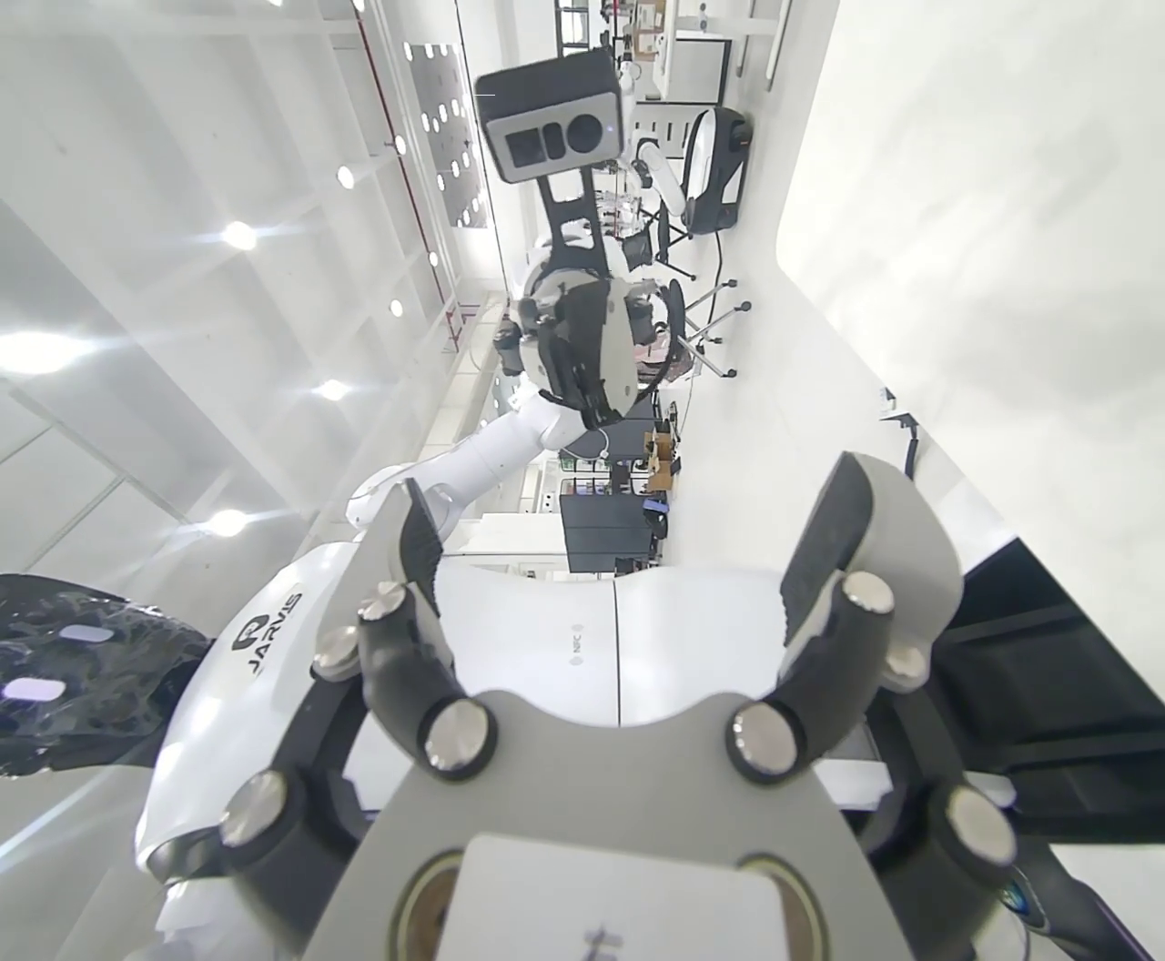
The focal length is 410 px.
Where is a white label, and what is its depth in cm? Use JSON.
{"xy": [523, 899], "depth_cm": 4.6}
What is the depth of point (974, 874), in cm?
5.0
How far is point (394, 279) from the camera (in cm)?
603.1
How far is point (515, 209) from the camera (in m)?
6.527
